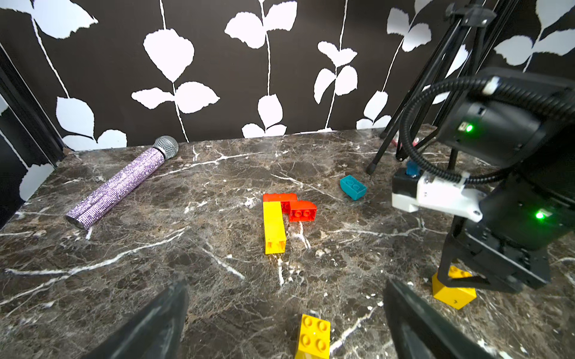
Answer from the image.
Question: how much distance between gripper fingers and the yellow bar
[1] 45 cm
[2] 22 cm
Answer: 2

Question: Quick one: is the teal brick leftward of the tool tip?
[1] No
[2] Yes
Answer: 1

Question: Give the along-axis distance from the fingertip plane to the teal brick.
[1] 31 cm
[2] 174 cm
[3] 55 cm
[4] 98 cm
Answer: 1

